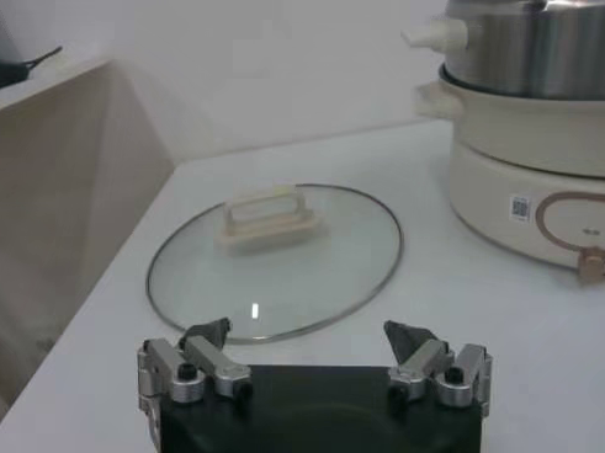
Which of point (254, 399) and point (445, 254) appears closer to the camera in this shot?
point (254, 399)

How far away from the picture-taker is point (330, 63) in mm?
651

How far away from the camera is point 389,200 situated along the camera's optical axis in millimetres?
495

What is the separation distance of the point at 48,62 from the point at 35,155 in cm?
22.4

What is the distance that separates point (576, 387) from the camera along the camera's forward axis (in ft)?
0.854

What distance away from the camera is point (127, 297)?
41.5cm

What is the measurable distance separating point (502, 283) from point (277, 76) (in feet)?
1.576

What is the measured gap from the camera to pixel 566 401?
0.833 ft

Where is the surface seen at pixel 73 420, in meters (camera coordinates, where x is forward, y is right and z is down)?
(0.297, -0.172, 0.146)

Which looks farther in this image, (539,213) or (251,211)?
(251,211)

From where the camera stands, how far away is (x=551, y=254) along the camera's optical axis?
1.121 feet

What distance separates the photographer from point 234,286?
1.300 ft

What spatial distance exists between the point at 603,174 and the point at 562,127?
45 mm

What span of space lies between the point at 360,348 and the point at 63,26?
26.16 inches

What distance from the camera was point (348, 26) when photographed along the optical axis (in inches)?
24.50

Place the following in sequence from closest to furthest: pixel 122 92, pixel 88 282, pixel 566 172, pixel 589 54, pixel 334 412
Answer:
pixel 334 412, pixel 589 54, pixel 566 172, pixel 122 92, pixel 88 282

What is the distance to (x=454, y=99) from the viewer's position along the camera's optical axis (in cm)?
36.2

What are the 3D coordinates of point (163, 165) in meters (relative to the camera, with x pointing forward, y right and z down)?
(0.748, -0.259, -0.113)

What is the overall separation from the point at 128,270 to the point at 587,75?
454 mm

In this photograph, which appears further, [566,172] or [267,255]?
[267,255]

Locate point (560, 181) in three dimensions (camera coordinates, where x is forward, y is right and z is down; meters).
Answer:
(0.312, 0.197, -0.034)

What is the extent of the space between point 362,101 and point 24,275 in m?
0.806

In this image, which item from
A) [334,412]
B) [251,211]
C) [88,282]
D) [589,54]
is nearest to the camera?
[334,412]
